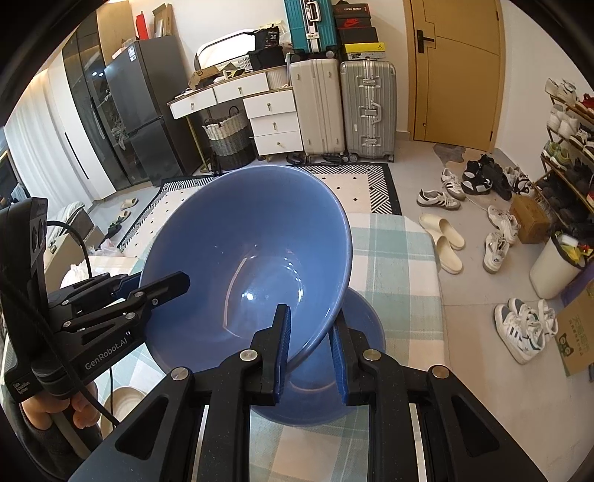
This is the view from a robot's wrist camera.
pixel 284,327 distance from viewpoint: 4.0 in.
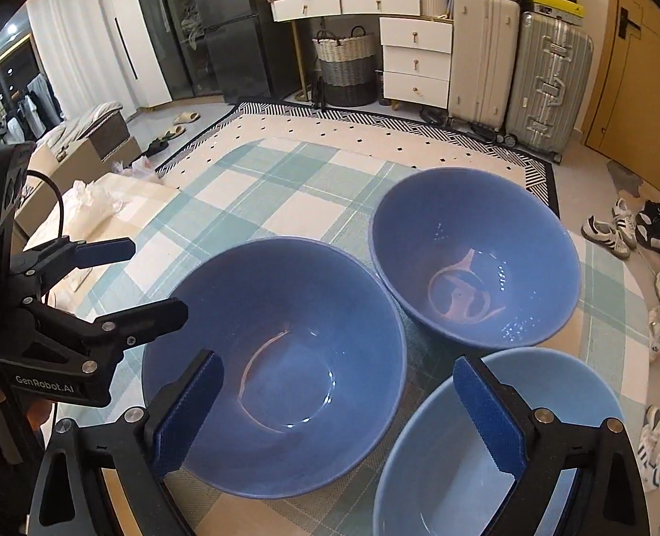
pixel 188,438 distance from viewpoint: 2.9 in.
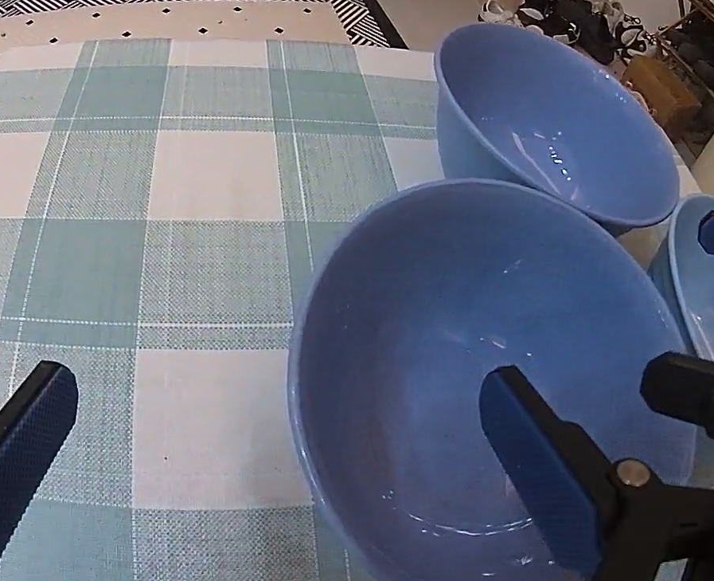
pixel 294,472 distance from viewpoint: 9.6 in.
